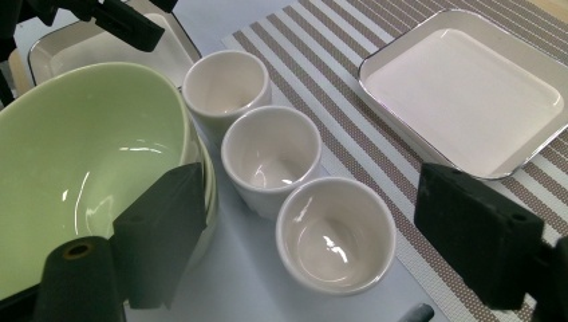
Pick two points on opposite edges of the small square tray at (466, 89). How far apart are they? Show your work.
Real size ≈ 15.4 cm
Edges: (409, 31), (537, 151)
Size in pixels = √((537 - 409)² + (151 - 31)²) = 175 px
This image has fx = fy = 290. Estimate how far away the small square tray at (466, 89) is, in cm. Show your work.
Depth = focal length · real size / size in pixels = 290 · 15.4 / 175 = 25.5 cm
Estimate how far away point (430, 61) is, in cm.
28.5
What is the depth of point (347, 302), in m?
0.197
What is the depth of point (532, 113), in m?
0.250
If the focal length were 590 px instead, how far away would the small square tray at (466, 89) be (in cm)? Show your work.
Depth = focal length · real size / size in pixels = 590 · 15.4 / 175 = 51.9 cm
